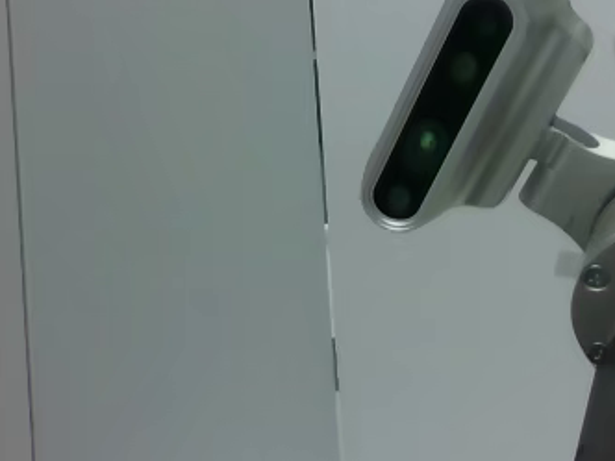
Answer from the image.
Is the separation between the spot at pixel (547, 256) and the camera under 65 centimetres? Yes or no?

no

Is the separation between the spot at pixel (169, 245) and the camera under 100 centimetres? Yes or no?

yes

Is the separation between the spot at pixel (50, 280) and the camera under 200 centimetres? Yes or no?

yes

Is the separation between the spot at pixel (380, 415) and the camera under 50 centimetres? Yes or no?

no

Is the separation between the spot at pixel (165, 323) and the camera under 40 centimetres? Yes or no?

no

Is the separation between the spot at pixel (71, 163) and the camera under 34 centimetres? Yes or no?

no

